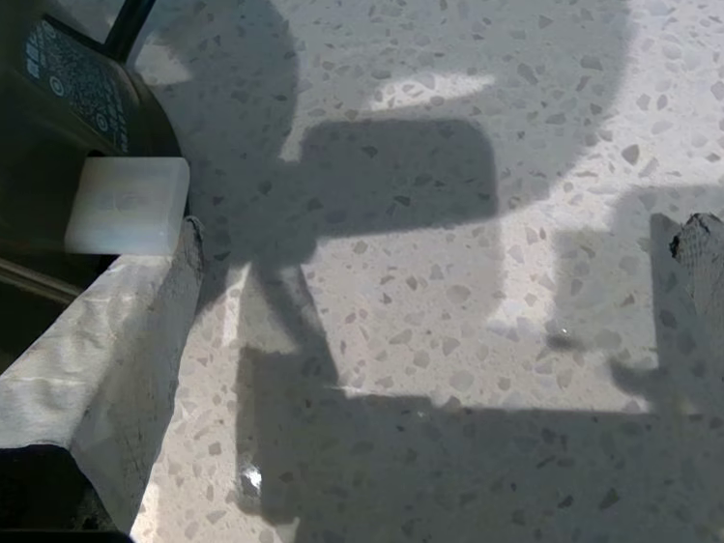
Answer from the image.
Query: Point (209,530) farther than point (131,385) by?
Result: 0.046 m
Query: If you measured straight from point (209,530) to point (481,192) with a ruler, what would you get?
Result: 0.099 m
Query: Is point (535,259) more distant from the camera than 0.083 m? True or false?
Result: true
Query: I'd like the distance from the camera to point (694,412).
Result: 0.127 m
